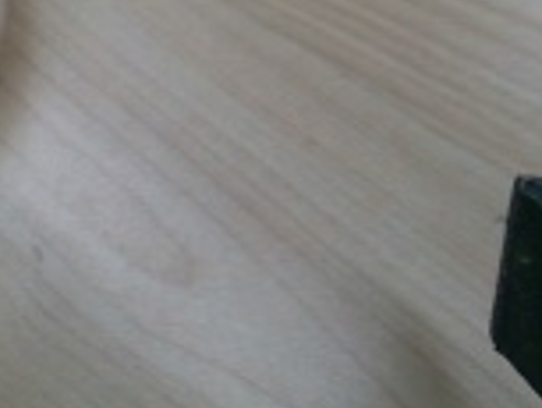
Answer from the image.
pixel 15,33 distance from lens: 14 cm
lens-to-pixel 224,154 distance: 13 cm
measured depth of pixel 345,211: 13 cm
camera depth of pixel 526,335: 10 cm
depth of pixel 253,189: 13 cm
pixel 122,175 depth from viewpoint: 13 cm
